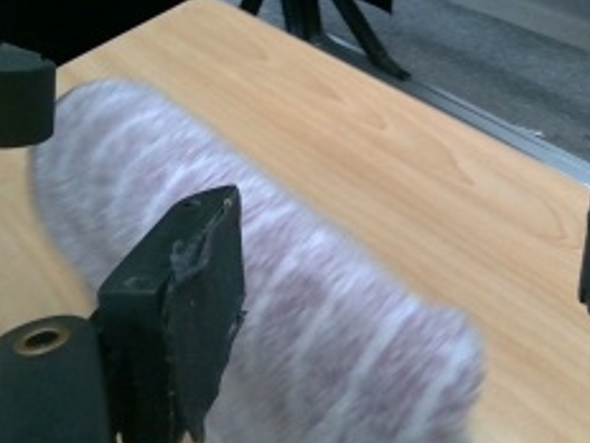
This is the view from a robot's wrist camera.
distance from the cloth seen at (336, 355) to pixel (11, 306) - 32.0 centimetres
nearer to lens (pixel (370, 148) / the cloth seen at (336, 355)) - the cloth seen at (336, 355)
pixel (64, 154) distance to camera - 16.1 centimetres
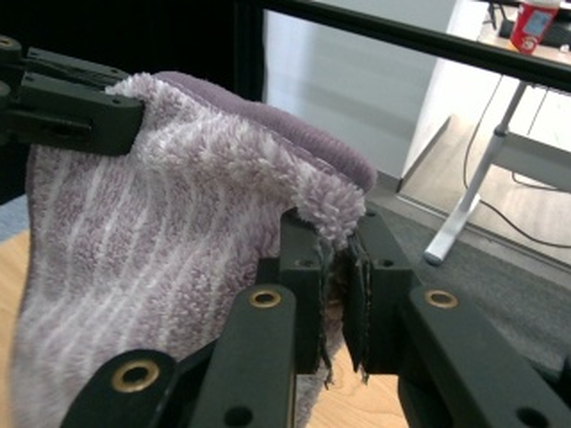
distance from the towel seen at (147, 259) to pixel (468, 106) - 250.7 centimetres
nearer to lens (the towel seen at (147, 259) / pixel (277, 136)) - pixel (277, 136)
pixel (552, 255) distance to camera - 146.6 centimetres
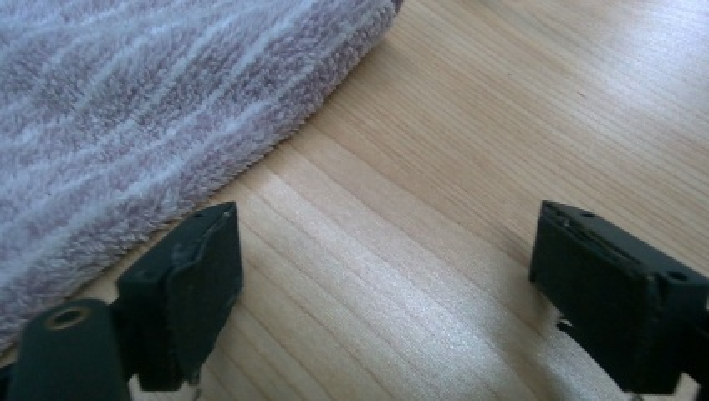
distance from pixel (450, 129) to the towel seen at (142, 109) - 10.0 centimetres
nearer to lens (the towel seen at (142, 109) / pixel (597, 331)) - pixel (597, 331)
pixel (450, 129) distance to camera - 12.5 centimetres
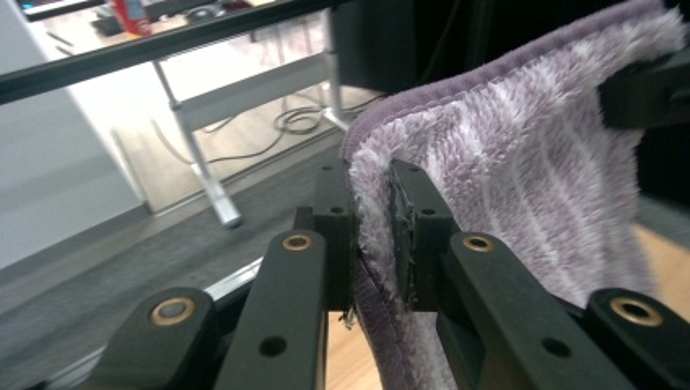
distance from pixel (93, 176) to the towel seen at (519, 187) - 150.9 centimetres
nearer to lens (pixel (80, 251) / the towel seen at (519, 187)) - the towel seen at (519, 187)
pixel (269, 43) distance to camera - 217.9 centimetres
